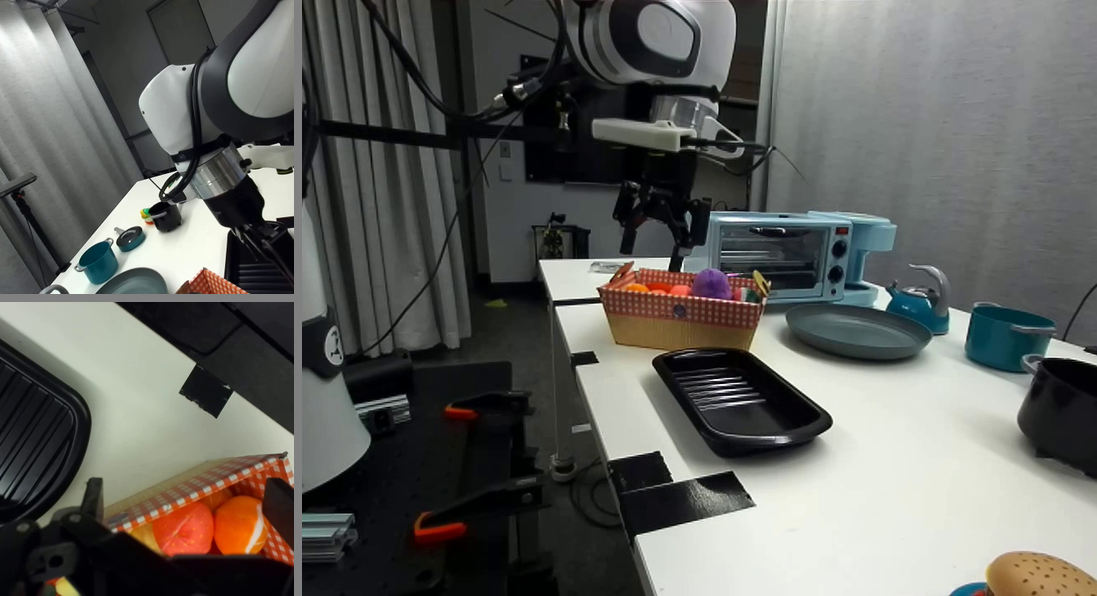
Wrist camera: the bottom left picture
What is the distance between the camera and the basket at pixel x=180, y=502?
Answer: 226 mm from the camera.
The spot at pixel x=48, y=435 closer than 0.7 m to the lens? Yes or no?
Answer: Yes
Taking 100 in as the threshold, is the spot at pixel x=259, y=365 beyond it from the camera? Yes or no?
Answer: No
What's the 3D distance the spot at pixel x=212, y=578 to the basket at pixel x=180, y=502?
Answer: It's about 138 mm.
